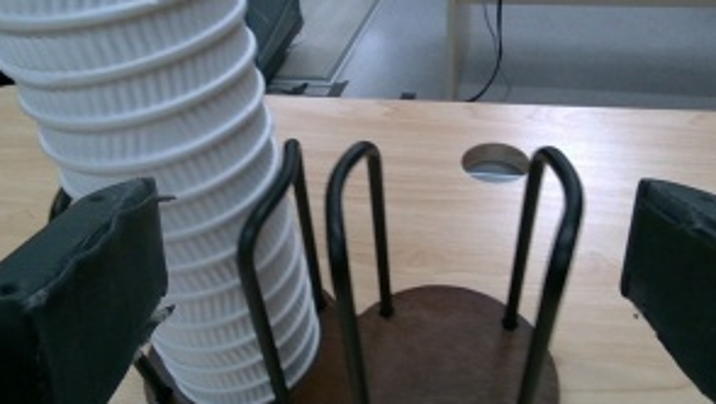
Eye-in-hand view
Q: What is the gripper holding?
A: Nothing
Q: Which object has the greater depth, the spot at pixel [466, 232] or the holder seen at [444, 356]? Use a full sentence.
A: Comparing how far the spot at pixel [466, 232] and the holder seen at [444, 356] are from the camera, the farther is the spot at pixel [466, 232].
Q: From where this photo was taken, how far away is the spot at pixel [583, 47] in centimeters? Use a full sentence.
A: Seen from the camera, the spot at pixel [583, 47] lies at a depth of 189.0 cm.
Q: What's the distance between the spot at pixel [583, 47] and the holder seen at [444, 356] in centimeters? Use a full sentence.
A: Taking depth into account, the spot at pixel [583, 47] and the holder seen at [444, 356] are 190.4 cm apart.
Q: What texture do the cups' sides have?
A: They are covered in fine vertical ridges.
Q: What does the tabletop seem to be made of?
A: Light wood or wood laminate
